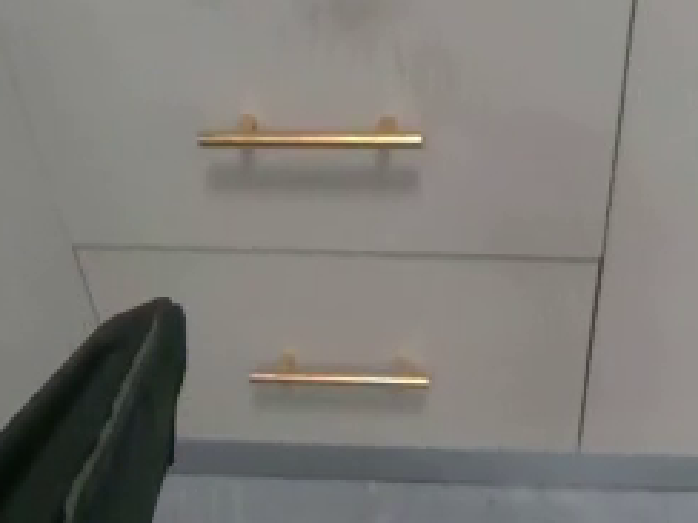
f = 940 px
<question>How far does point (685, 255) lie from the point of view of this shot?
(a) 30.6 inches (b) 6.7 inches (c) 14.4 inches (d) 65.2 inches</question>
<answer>(a)</answer>
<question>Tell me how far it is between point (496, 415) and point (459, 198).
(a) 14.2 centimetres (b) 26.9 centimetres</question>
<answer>(b)</answer>
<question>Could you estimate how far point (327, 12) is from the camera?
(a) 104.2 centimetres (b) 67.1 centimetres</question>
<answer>(b)</answer>
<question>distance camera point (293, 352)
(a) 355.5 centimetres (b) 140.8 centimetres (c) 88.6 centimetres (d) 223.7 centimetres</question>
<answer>(c)</answer>
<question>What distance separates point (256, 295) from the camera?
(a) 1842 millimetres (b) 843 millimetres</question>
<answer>(b)</answer>
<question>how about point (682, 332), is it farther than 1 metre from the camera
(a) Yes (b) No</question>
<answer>(b)</answer>
